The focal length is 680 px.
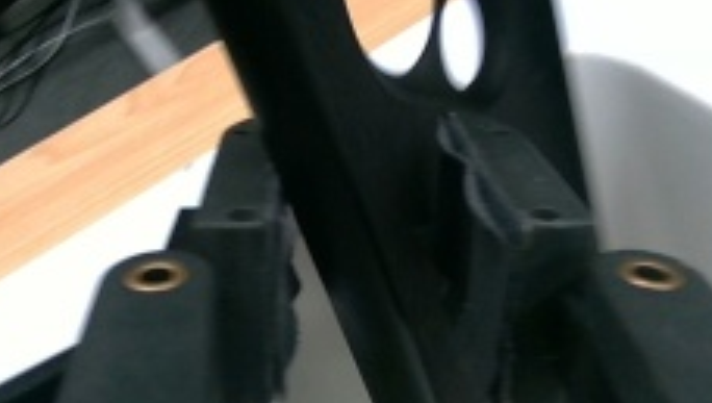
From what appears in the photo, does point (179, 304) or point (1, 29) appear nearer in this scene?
point (179, 304)

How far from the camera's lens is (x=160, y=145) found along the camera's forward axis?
0.32 meters

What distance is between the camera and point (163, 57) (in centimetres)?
156.7

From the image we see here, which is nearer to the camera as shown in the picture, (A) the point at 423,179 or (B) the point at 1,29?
(A) the point at 423,179

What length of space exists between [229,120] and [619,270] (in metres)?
0.26

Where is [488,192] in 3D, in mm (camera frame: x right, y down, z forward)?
(17, -1, 90)

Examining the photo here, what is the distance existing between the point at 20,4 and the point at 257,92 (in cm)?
204.4

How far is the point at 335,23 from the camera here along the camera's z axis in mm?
91

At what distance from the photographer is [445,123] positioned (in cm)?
11.1

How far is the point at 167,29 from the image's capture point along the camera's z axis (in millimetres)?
1678

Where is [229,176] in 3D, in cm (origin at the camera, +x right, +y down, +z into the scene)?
(-1.8, -0.3, 9.5)

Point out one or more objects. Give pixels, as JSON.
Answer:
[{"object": "case", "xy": [363, 14]}]

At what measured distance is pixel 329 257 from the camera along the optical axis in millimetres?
98

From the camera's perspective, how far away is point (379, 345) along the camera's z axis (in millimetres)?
102

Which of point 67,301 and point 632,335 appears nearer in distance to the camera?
point 632,335

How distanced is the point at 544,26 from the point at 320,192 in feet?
0.20

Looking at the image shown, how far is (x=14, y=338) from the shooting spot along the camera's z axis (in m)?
0.25

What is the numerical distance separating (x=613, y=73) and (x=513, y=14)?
32 millimetres
